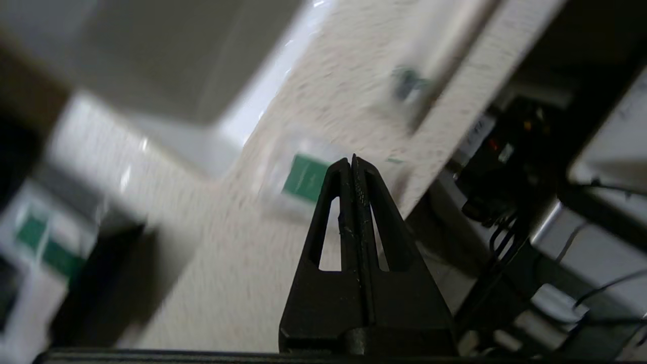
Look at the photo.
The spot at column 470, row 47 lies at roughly 8.6 inches from the camera.
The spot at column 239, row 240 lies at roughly 10.0 inches from the camera.
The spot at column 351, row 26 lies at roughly 9.0 inches from the camera.
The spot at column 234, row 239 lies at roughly 10.0 inches from the camera.
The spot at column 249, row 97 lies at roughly 14.8 inches from the camera.
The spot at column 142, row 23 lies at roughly 14.7 inches from the camera.
